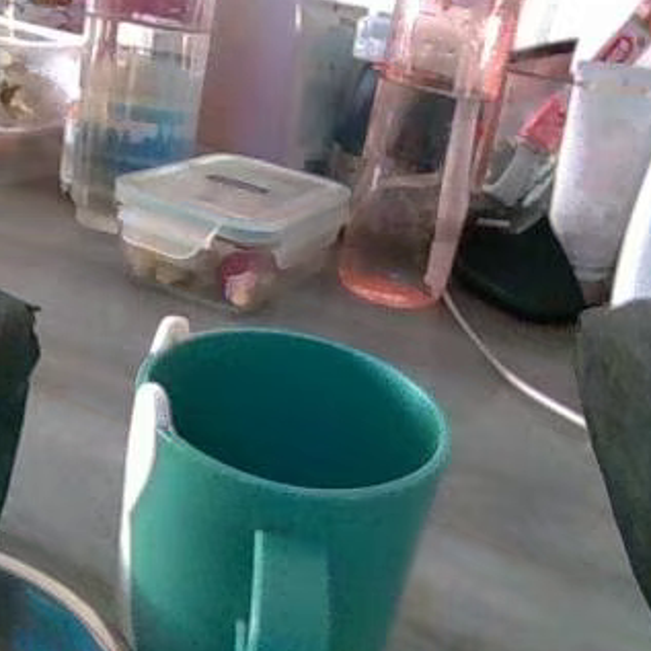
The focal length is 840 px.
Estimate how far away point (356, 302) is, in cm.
53.6
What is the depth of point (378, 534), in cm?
19.3
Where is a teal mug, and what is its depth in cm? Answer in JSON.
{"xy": [235, 592], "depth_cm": 19.0}
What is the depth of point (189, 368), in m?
0.24
